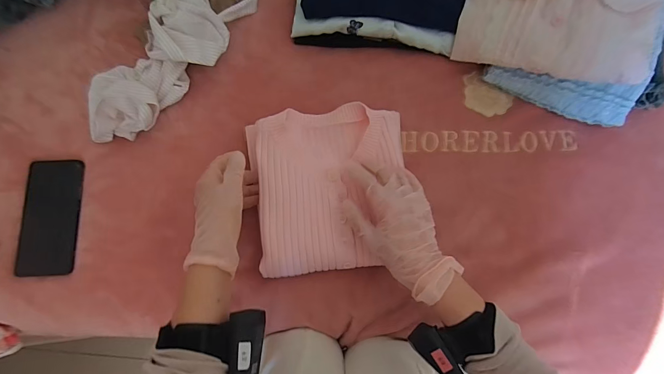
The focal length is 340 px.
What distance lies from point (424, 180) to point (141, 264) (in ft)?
1.358

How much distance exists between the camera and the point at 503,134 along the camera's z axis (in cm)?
51.6

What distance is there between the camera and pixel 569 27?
434mm

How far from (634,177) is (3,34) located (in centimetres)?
97.6

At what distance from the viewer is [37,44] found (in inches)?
20.64

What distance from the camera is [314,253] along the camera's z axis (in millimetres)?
433

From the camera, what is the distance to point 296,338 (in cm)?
43.3

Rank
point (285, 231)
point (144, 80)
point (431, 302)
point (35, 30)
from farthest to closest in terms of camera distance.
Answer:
1. point (35, 30)
2. point (144, 80)
3. point (285, 231)
4. point (431, 302)

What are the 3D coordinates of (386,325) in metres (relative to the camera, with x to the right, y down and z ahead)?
(0.073, 0.186, 0.456)

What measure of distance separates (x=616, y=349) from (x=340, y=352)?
372 millimetres

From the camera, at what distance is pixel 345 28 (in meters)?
0.503

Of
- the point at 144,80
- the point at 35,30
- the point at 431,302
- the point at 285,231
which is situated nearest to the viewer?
the point at 431,302

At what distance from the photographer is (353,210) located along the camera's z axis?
413 millimetres

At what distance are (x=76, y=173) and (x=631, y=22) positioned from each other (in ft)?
2.538

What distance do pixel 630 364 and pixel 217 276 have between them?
54.8cm

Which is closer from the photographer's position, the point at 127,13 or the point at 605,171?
the point at 605,171

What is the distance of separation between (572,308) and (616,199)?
0.170m

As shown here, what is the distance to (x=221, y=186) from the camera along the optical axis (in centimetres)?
39.5

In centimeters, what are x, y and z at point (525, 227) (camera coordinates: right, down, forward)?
(27.6, 5.7, 48.2)

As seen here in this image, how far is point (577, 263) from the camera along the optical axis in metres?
0.480

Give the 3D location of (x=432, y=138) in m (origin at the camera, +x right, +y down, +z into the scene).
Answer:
(0.152, -0.073, 0.511)

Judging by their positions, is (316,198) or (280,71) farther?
(280,71)
